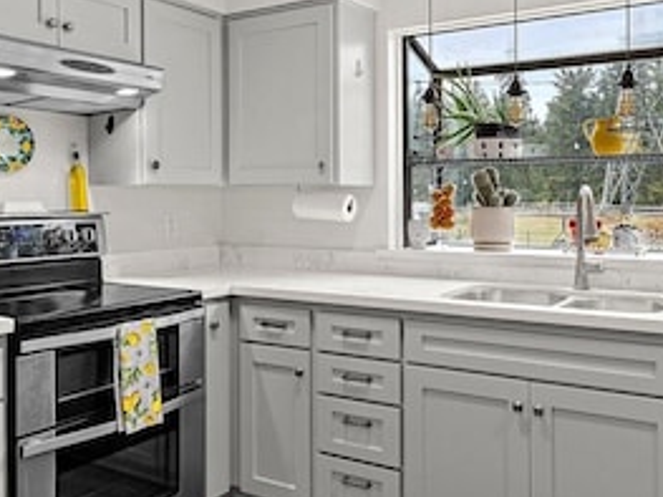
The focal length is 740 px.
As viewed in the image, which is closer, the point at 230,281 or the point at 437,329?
the point at 437,329

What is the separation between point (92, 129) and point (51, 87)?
61 cm

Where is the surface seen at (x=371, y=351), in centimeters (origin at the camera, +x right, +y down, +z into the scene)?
(15, 37, 273)

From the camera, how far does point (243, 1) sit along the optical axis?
3.49 metres

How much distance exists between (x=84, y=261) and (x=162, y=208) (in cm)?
61

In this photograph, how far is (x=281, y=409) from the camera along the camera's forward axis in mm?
2976

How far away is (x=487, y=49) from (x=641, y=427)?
191 cm

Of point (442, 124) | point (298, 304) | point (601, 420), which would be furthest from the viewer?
point (442, 124)

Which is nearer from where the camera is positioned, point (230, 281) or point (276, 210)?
point (230, 281)

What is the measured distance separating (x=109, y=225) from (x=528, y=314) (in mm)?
1936

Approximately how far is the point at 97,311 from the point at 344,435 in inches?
40.3

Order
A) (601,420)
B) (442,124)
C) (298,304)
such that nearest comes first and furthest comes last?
(601,420) → (298,304) → (442,124)

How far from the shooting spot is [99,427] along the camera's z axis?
245cm

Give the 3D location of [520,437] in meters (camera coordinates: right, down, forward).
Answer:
(0.61, 0.60, 2.42)

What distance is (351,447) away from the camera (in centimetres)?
281

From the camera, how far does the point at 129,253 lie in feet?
11.4

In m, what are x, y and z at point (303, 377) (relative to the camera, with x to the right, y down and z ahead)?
(-0.10, 0.49, 2.91)

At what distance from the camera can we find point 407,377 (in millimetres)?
2659

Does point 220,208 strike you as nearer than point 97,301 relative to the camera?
No

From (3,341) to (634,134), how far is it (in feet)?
8.02

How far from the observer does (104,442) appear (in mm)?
2529

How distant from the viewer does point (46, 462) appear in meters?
2.30

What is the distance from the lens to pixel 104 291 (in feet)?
9.52
